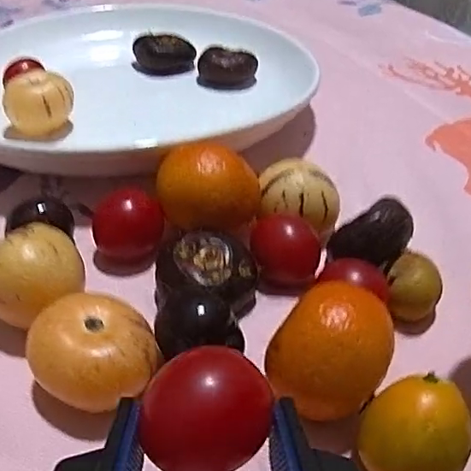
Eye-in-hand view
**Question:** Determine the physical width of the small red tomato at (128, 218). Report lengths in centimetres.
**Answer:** Roughly 3.1 centimetres.

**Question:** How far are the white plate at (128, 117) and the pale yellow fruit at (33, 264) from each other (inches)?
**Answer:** Roughly 6.5 inches.

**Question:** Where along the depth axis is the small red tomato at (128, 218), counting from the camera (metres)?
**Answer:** Roughly 0.218 metres.

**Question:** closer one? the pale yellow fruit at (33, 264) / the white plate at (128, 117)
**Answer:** The pale yellow fruit.

